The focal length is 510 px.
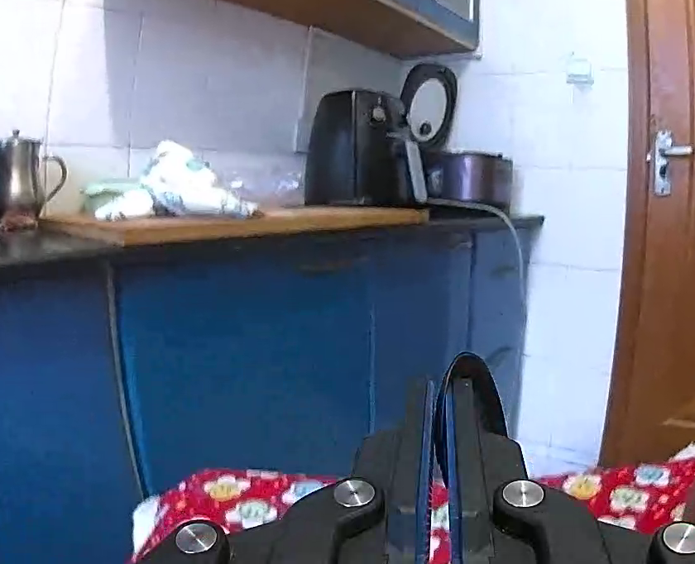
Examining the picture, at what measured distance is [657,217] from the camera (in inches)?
46.95

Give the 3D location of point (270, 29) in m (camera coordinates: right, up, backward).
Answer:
(-0.226, 0.660, -1.233)

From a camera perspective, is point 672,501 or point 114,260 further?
point 114,260

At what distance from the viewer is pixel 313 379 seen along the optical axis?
2.621 feet

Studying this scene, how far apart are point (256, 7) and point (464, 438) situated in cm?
132.1

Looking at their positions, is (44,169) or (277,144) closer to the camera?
(44,169)

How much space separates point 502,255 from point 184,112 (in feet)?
2.860

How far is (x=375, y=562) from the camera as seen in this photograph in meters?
0.070

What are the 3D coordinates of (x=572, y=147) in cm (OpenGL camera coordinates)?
(64.4, 39.3, -134.6)

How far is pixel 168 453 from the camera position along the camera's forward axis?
60.1 cm

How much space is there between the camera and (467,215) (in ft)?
4.192

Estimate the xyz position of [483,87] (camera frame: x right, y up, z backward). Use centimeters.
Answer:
(41.8, 62.1, -150.0)

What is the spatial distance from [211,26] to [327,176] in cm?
47.7

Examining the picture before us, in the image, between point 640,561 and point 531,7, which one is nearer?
point 640,561

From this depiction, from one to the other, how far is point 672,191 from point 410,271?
79.4 cm

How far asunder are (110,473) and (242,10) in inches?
43.09

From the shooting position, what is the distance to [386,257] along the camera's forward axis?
909mm

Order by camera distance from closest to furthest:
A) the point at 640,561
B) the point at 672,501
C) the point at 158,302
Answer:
the point at 640,561 < the point at 672,501 < the point at 158,302

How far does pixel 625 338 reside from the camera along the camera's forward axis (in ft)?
4.238

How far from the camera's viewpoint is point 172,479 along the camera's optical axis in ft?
1.988

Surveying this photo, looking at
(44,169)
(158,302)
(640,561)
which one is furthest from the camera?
(44,169)

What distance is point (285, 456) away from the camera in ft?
2.508

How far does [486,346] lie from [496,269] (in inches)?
8.08
